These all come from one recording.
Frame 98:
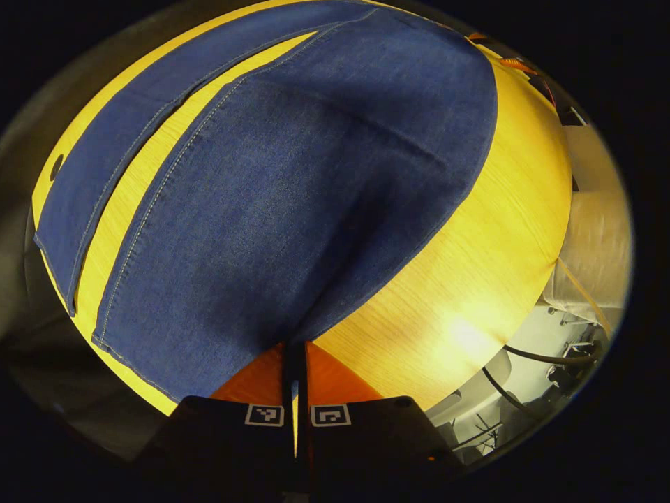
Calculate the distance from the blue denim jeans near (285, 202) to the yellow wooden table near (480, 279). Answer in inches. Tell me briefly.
Roughly 6 inches.
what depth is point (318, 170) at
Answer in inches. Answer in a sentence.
I'd estimate 5 inches.
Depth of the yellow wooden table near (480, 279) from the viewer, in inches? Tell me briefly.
Depth: 5 inches.
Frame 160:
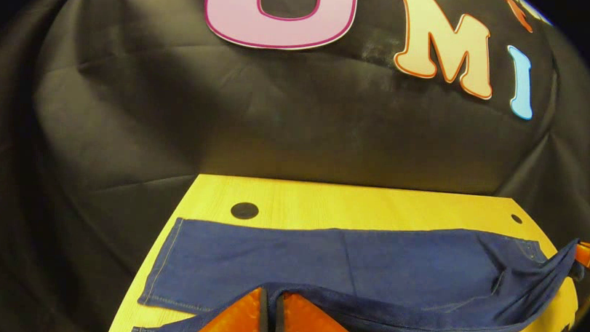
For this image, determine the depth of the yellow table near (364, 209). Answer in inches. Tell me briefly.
About 18 inches from the camera.
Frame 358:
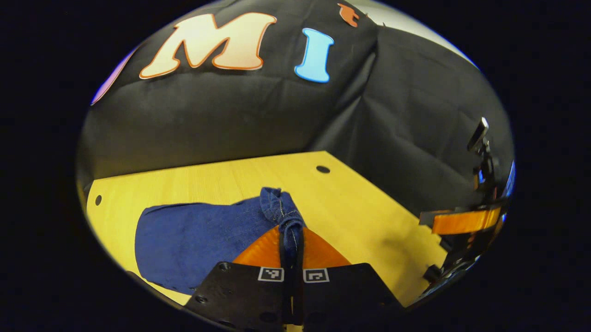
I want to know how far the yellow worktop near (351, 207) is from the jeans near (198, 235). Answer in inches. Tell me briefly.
Approximately 15 inches.
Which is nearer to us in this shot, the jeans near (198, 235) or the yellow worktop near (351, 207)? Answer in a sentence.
It's the jeans.
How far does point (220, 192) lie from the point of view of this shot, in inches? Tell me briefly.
Close to 13 inches.
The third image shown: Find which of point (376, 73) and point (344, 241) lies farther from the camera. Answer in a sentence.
Point (376, 73) lies farther out.
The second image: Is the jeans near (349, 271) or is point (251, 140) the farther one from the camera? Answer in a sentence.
Point (251, 140) is the more distant one.
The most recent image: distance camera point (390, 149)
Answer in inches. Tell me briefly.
Approximately 23 inches.
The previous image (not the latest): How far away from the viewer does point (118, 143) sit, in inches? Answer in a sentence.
Point (118, 143) sits about 16 inches away.
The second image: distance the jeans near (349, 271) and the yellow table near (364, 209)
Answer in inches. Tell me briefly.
7 inches
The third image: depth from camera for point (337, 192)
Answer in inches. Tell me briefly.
Around 17 inches.
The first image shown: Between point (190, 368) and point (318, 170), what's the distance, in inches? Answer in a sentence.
My estimate is 7 inches.
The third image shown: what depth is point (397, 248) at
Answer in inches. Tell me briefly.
10 inches.
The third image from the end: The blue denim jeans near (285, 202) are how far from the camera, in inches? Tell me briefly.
Roughly 5 inches from the viewpoint.
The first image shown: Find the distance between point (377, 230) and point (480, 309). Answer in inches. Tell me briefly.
About 4 inches apart.
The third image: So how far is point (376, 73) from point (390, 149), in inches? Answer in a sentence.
The distance is about 18 inches.
